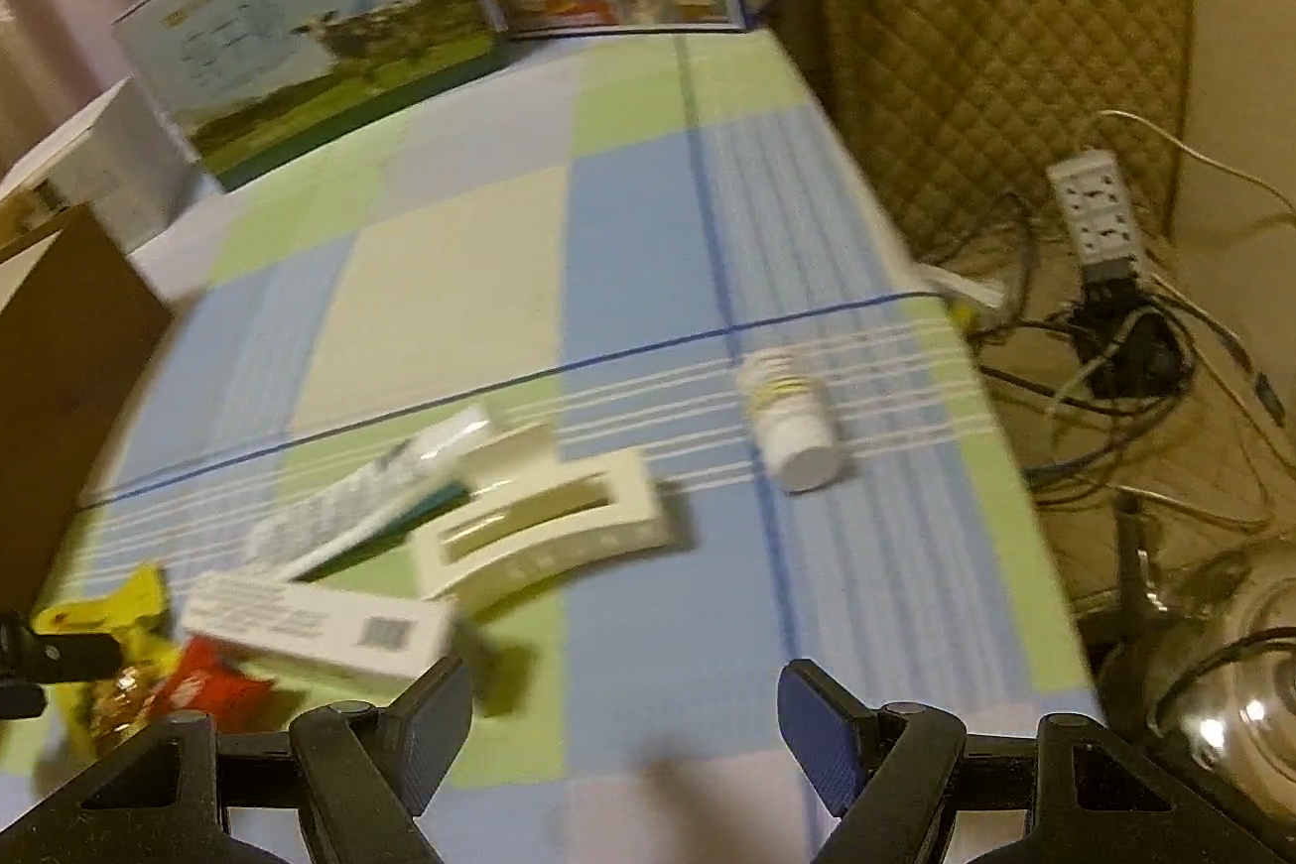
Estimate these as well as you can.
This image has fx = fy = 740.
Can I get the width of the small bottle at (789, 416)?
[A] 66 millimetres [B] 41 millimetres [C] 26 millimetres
[C]
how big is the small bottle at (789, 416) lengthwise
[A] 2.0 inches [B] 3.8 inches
[A]
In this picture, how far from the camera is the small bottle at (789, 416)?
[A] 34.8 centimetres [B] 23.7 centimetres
[B]
